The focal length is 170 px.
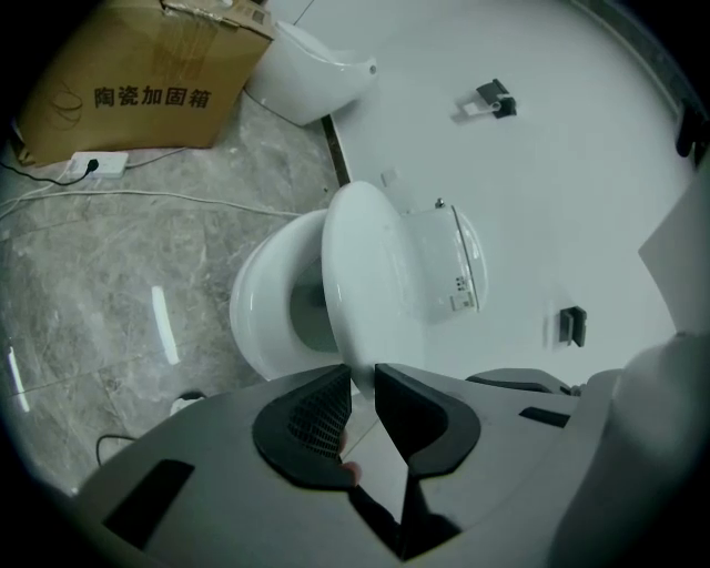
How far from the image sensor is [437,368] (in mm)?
870

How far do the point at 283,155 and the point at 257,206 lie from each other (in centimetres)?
38.4

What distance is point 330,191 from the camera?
0.958m

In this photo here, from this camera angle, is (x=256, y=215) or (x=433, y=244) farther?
(x=256, y=215)

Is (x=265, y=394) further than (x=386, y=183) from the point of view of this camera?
No

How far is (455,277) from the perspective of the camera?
0.507 metres

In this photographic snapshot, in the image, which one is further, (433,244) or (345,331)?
(433,244)

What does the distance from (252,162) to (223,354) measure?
2.507 feet

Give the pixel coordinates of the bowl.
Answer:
(256,323)

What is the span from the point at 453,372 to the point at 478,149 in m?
1.177

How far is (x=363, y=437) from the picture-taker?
2.450ft

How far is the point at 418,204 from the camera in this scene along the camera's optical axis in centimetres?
80.2

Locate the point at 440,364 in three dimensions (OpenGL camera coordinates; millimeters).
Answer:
(464, -465, -855)

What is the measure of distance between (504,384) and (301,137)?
1.340 metres

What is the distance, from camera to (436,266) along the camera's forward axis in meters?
0.520

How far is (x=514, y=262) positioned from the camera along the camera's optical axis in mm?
595

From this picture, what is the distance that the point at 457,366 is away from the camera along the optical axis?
0.803m

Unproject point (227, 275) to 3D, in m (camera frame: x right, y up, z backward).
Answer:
(-0.425, 0.025, -0.461)
